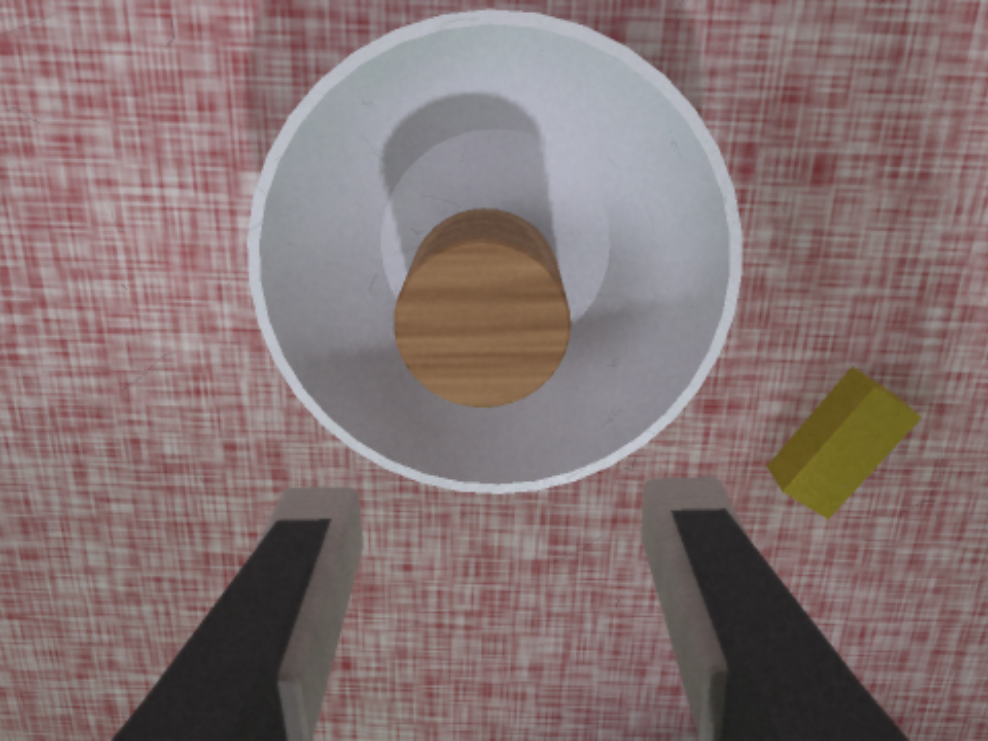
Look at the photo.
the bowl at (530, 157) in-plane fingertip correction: Right 0.3 inches, up 1.2 inches.
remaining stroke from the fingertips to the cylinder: 3.6 inches.
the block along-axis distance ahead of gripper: 4.7 inches.
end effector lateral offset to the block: Right 4.0 inches.
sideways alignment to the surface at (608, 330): Right 1.3 inches.
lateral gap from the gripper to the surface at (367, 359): Left 1.5 inches.
